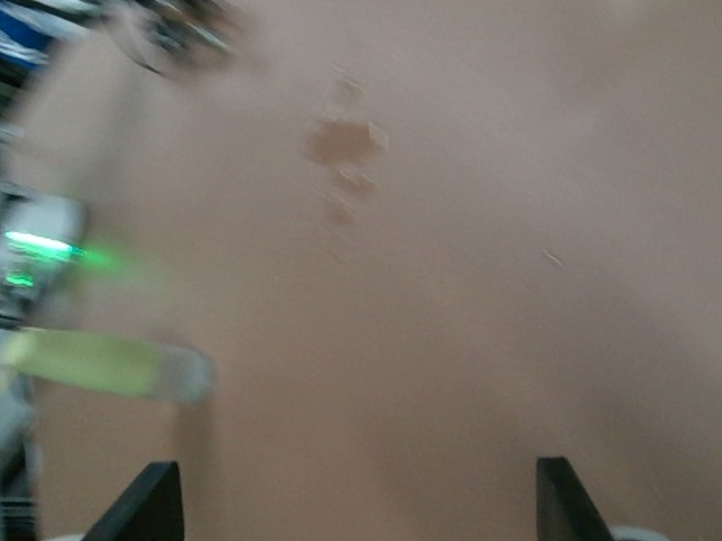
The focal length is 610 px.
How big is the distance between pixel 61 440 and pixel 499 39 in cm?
92.5

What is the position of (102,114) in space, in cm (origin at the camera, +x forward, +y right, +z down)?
(135.5, -56.9, -34.6)

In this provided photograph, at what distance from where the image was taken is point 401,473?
59.8 centimetres

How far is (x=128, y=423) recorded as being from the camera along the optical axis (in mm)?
925

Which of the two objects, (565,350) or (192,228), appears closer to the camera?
(565,350)

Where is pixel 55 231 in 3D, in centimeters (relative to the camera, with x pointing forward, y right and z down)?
(120.0, -58.8, -7.7)

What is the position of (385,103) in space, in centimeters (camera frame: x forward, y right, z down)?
(76.4, 3.3, -21.4)

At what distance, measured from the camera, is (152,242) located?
41.10 inches

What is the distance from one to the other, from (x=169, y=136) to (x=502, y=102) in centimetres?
69.5

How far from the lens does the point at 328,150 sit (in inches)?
31.97

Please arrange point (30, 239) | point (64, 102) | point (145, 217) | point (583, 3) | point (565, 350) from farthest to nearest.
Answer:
point (64, 102), point (30, 239), point (145, 217), point (583, 3), point (565, 350)

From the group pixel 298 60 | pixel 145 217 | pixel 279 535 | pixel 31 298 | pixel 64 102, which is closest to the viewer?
pixel 279 535

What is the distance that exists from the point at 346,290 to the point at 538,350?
254 millimetres

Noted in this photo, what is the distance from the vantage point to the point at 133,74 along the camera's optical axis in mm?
1313

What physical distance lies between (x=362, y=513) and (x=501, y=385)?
19.6cm

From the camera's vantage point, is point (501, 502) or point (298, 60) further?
point (298, 60)

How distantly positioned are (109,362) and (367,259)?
0.326m

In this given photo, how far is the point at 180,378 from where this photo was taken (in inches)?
31.53

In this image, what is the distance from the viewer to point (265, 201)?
2.844ft

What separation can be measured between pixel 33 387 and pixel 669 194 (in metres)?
1.132

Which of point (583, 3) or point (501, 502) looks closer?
point (501, 502)

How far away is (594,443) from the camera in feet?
1.591

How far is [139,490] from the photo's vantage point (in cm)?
13.8
